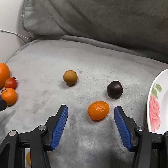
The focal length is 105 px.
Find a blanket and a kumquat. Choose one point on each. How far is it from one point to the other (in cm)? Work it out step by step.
Blanket: at (72, 144), depth ≈ 11.5 cm
Kumquat: at (98, 110), depth ≈ 12.5 cm
Difference across the image ≈ 5.5 cm
Depth difference = 12.5 − 11.5 = 1.0 cm
Total distance = √(difference across the image² + depth difference²) = √(5.5² + 1.0²) = 5.6 cm
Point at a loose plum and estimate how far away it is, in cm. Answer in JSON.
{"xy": [114, 89], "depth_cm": 14.3}
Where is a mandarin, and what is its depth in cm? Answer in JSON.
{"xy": [9, 96], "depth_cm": 15.7}
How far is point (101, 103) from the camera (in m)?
0.132
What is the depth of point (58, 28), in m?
0.282
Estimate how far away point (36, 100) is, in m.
0.167
